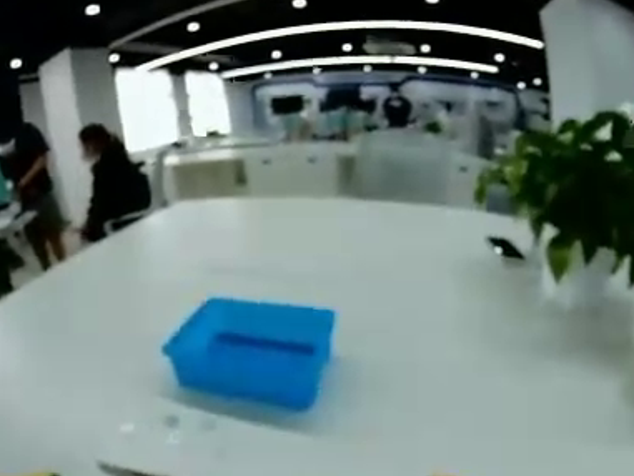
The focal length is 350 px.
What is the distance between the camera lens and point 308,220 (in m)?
0.949

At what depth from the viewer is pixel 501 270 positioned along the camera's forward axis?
2.146 ft

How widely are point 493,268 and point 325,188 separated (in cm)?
226.3

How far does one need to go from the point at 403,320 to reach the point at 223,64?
20.441 feet

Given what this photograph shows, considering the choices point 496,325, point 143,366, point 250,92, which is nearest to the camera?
point 143,366

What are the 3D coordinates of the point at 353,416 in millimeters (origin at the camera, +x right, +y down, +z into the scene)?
(43, 176, 322)

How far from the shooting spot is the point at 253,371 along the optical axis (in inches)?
13.08

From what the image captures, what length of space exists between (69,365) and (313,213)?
0.752 meters

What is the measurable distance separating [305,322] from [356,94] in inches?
209.56

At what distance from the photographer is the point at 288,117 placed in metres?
5.338

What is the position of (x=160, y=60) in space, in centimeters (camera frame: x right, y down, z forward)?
(-222.5, -293.1, 470.3)

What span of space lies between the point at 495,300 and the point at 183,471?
1.733 ft

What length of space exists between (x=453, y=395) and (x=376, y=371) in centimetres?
9.6

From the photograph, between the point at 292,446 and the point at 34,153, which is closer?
the point at 292,446

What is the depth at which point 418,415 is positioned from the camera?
0.322 metres

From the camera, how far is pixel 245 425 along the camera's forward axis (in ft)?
1.011

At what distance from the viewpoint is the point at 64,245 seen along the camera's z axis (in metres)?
2.254

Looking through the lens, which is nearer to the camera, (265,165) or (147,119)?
(265,165)

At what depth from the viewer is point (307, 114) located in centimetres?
524.5

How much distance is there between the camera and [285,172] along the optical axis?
2.914 metres

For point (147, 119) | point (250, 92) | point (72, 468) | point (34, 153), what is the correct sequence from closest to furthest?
point (72, 468) → point (34, 153) → point (147, 119) → point (250, 92)

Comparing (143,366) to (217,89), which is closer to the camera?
(143,366)

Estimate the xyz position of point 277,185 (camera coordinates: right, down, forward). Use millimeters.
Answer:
(-323, -445, 2959)
